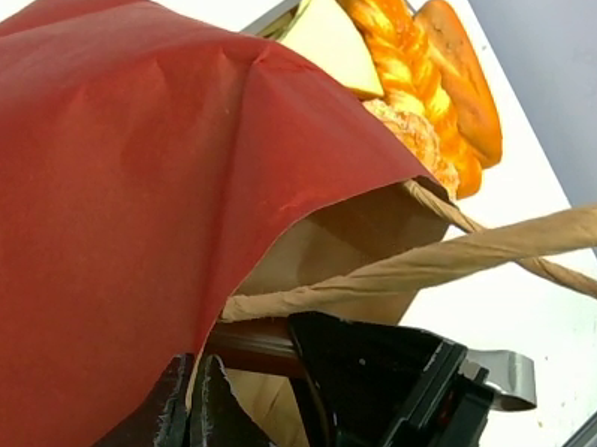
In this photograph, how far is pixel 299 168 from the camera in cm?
13.4

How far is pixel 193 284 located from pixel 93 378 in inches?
1.46

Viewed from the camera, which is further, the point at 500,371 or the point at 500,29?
the point at 500,29

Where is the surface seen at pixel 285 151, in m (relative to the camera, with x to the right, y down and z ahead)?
(-0.003, -0.017, 0.138)

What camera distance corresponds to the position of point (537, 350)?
639 mm

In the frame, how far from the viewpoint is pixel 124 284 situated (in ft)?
0.50

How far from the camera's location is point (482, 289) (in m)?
0.62

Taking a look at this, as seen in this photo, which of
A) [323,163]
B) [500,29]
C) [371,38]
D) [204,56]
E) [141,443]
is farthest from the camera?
[500,29]

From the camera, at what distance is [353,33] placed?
0.56 meters

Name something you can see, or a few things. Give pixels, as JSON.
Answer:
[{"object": "string handle", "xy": [527, 236]}]

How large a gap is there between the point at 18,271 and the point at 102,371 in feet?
0.13

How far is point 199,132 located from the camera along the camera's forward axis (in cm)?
16.2

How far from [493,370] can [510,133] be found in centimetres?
58.0

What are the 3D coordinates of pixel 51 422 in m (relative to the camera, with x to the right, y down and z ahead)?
(-0.066, 0.053, 0.146)

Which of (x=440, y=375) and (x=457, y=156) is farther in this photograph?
(x=457, y=156)

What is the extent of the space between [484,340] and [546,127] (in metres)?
0.38

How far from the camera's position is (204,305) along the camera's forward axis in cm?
14.3

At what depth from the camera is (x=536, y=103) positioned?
2.746 ft
